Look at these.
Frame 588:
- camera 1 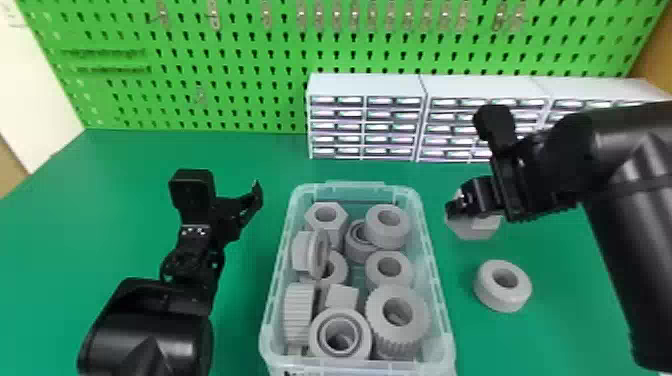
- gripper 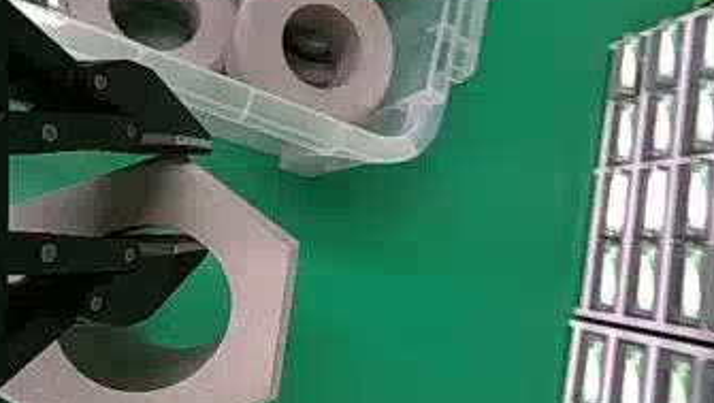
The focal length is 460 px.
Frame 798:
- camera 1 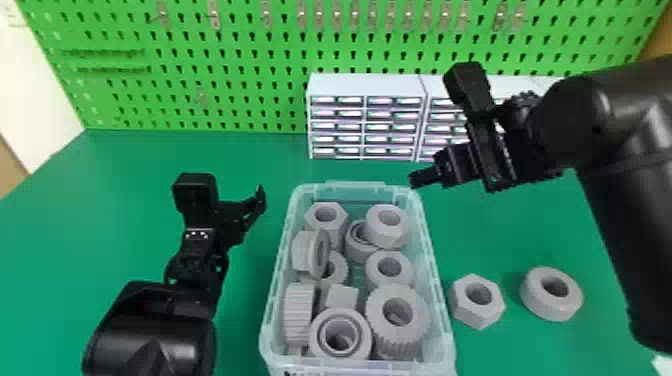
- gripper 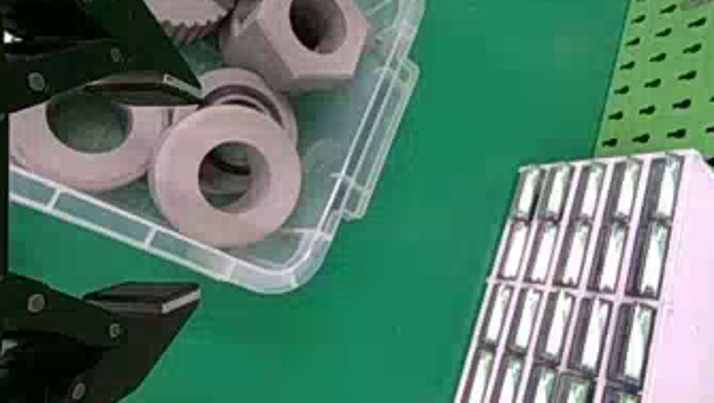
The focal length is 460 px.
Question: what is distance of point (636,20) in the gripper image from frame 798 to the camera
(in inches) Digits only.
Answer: 30.1

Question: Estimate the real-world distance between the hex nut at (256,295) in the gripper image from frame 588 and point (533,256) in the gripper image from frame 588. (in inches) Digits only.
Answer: 15.1

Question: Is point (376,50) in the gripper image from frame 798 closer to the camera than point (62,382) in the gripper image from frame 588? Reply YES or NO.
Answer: NO.

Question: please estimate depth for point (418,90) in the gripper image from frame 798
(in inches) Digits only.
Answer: 21.4

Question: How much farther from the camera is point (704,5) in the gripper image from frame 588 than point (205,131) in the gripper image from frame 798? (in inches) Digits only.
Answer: 11.2

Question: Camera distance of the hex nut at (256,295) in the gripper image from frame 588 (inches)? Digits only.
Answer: 6.0

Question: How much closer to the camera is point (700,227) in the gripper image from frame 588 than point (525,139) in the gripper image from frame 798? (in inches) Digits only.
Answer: 9.8

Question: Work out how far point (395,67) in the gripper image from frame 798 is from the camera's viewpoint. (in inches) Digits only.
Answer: 13.9

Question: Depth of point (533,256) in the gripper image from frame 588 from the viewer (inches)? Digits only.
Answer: 18.5

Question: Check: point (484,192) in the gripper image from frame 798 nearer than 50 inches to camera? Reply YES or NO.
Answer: YES.

